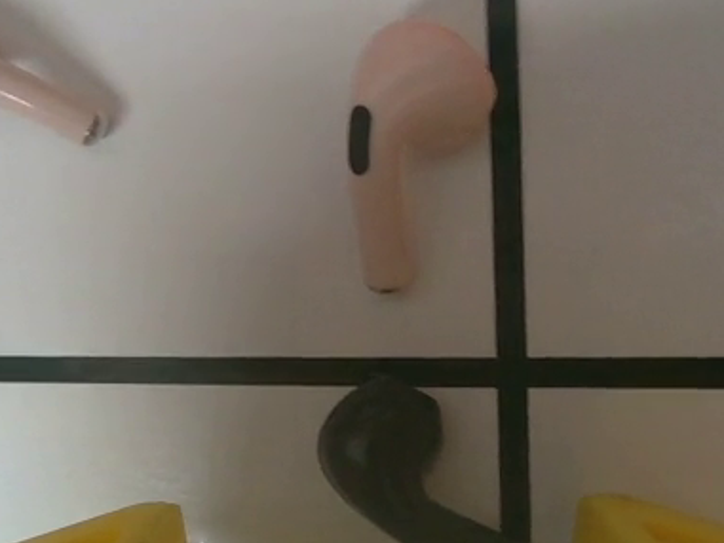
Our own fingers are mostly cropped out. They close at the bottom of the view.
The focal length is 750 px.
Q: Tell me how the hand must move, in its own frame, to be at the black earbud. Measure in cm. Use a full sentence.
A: Getting the fingertips onto the black earbud requires moving 0.3 centimeters to the right, 0.8 centimeters up and 0.3 centimeters forward.
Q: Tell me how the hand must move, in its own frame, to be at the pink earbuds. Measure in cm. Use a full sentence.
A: Getting the fingertips onto the pink earbuds requires moving 0.2 centimeters to the right, 4.7 centimeters up and 1.6 centimeters forward.
